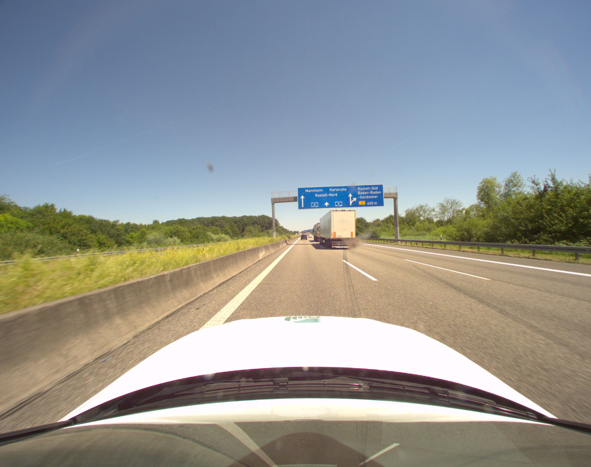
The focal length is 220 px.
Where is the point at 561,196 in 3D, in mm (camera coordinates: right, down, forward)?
(18409, -2462, 15518)

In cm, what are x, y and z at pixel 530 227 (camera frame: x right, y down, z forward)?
(1739, -35, 1662)

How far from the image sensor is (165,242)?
41.7 meters

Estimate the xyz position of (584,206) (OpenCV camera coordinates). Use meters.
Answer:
(18.68, -1.67, 14.49)

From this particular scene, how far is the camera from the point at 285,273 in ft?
28.8

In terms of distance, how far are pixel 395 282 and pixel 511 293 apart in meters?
2.68

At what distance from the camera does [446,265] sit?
10.4m

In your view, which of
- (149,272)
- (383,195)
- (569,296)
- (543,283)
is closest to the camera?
(149,272)

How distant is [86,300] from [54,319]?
1.28ft

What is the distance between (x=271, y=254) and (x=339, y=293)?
1242 cm

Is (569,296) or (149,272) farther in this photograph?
(569,296)

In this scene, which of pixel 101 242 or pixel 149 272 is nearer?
pixel 149 272

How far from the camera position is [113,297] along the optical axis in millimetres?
3238

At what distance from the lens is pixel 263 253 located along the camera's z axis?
1525 centimetres

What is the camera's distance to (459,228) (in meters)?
25.5

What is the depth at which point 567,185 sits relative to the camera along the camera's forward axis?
15.8m

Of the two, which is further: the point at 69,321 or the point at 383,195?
the point at 383,195

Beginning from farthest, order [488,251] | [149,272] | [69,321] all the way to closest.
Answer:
[488,251], [149,272], [69,321]

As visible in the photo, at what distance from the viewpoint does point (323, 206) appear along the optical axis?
34.7m

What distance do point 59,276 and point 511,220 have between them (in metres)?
28.9

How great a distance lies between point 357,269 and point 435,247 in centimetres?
1756

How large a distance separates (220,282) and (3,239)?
31.2 metres

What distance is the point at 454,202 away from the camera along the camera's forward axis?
55.7m
